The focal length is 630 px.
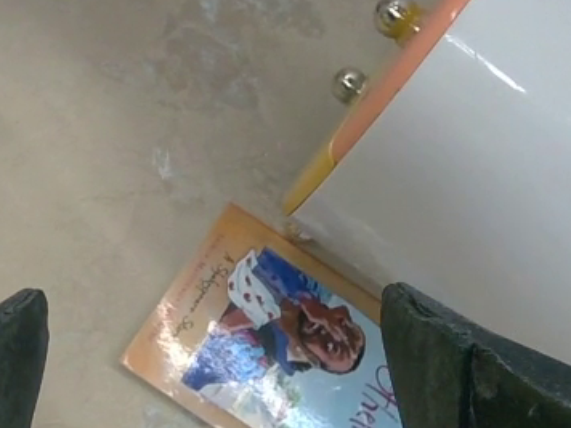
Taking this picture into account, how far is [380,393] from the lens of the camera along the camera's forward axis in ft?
1.354

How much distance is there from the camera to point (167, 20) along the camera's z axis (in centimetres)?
46.5

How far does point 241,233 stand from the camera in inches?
16.70

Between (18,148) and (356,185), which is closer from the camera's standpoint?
(356,185)

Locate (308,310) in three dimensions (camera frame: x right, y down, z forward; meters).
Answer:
(0.014, 0.064, 0.419)

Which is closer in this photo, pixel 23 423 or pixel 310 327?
pixel 23 423

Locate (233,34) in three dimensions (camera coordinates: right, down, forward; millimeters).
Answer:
(-40, -134, 473)

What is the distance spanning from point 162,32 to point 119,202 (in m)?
0.135

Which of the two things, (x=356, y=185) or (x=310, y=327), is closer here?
(x=356, y=185)

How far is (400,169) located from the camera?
252mm

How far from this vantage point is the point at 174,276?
411mm

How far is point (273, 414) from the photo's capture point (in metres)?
0.392

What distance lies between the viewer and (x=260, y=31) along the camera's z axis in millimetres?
479

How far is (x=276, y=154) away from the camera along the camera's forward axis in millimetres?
453

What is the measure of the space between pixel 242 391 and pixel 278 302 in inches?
2.46

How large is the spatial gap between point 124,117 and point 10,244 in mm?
117

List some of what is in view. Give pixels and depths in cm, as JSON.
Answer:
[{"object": "glossy card", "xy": [289, 364], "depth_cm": 40.4}]

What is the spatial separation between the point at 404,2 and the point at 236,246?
18.2cm
